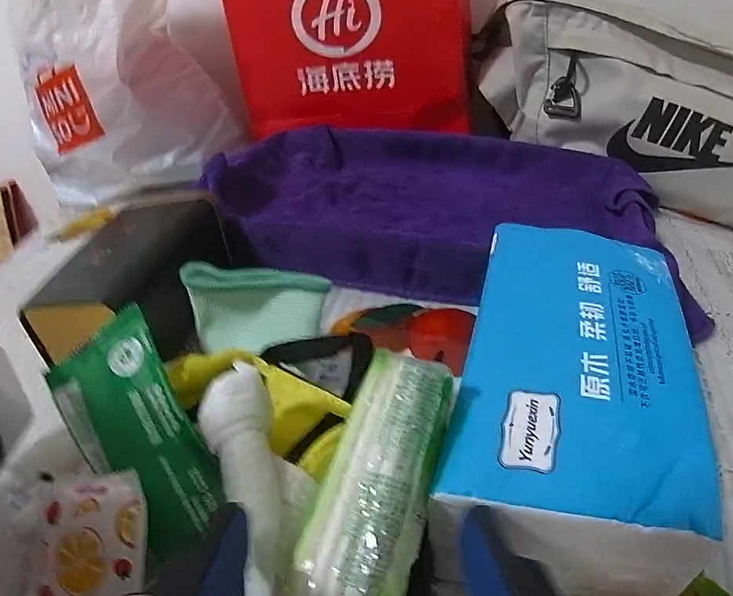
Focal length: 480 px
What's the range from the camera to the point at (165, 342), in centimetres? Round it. It's 24 centimetres away.
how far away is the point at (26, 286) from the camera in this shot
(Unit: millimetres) Estimated at 369 millimetres.
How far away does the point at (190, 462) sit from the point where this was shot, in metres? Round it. Looks like 0.15 metres.
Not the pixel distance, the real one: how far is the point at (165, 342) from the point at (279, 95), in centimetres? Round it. My estimate is 33 centimetres.
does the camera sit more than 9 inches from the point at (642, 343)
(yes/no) No
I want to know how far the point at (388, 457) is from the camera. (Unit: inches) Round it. Looks like 5 inches.
